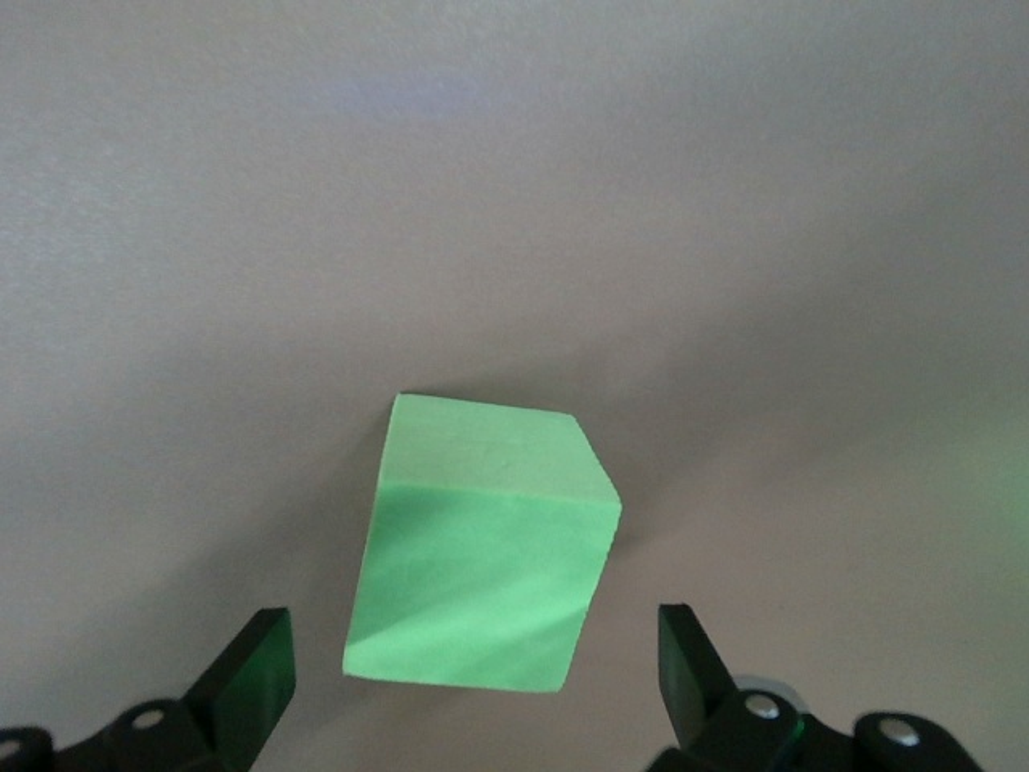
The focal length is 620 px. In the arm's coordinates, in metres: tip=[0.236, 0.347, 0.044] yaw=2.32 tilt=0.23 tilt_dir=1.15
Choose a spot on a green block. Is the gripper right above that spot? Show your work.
Green block: pixel (483, 549)
Going straight down, the gripper lands at: (477, 615)
Error right in the picture: about 0.002 m
Error up in the picture: about 0.028 m
Picture right, in the arm's axes = (cos(yaw), sin(yaw)) = (cos(2.32), sin(2.32)) = (-0.681, 0.732)
Picture up, in the arm's axes = (-sin(yaw), cos(yaw)) = (-0.732, -0.681)
Move = error right * picture right + error up * picture up = 0.002 * (-0.681, 0.732) + 0.028 * (-0.732, -0.681) = (-0.022, -0.018) m
Goal = tip + move = (0.236, 0.347) + (-0.022, -0.018) = (0.214, 0.329) m
Distance to move = sqrt((-0.022)^2 + (-0.018)^2) = 0.028 m
Lined up (within 0.02 m)? 0.028 >= 0.02, so no
